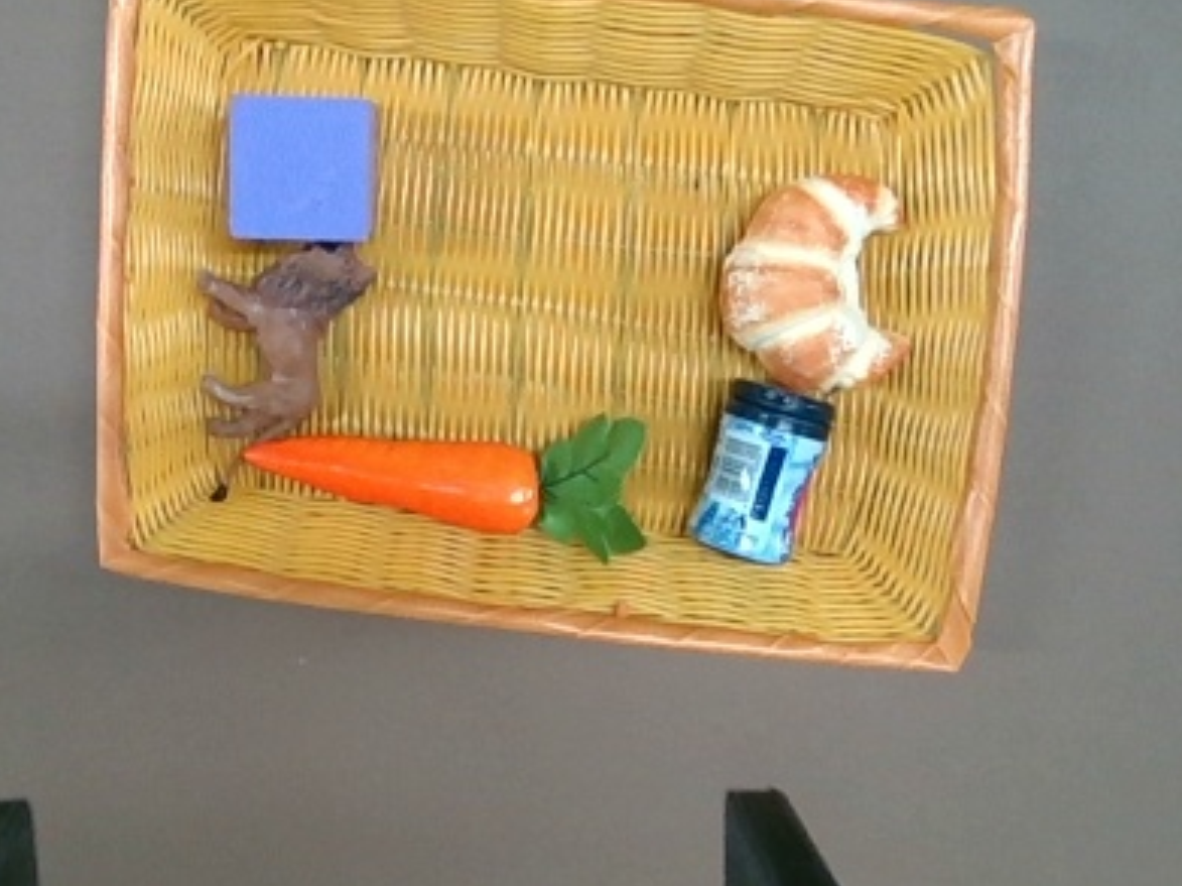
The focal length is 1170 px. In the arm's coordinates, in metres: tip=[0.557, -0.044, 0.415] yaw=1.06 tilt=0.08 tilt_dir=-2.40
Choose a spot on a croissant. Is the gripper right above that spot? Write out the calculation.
Croissant: at (790, 291)
Where the gripper would land: (496, 430)
Gap right in the image ~ 0.133 m
Gap up in the image ~ 0.066 m
Image right, in the arm's axes = (cos(yaw), sin(yaw)) = (cos(1.06), sin(1.06)) = (0.489, 0.872)
Image up, in the arm's axes = (-sin(yaw), cos(yaw)) = (-0.872, 0.489)
Move = gap right * image right + gap up * image up = 0.133 * (0.489, 0.872) + 0.066 * (-0.872, 0.489) = (0.007, 0.148) m
Goal = tip + move = (0.557, -0.044) + (0.007, 0.148) = (0.564, 0.104) m
Distance to move = sqrt(0.007**2 + 0.148**2) = 0.148 m
Lined up (within 0.02 m)? 0.148 >= 0.02, so no
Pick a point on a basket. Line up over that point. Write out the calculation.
Basket: at (587, 122)
Where the gripper would land: (496, 430)
Gap right in the image ~ 0.046 m
Gap up in the image ~ 0.147 m
Image right, in the arm's axes = (cos(yaw), sin(yaw)) = (cos(1.06), sin(1.06)) = (0.489, 0.872)
Image up, in the arm's axes = (-sin(yaw), cos(yaw)) = (-0.872, 0.489)
Move = gap right * image right + gap up * image up = 0.046 * (0.489, 0.872) + 0.147 * (-0.872, 0.489) = (-0.106, 0.112) m
Goal = tip + move = (0.557, -0.044) + (-0.106, 0.112) = (0.451, 0.068) m
Distance to move = sqrt((-0.106)**2 + 0.112**2) = 0.154 m
Lined up before moving (within 0.02 m)? 0.154 >= 0.02, so no
